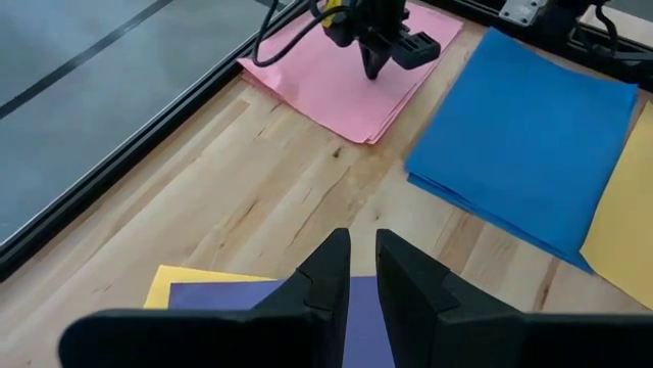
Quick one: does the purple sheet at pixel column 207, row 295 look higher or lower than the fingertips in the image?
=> lower
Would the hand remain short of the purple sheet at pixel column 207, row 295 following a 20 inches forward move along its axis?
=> no
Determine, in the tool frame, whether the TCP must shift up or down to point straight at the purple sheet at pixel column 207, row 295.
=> down
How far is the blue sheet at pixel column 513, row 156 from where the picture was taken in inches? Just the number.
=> 17.2
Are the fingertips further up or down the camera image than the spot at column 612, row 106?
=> down
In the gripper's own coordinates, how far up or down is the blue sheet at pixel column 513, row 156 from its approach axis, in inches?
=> 2.2 down
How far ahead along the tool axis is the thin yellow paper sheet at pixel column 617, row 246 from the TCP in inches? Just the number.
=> 9.4
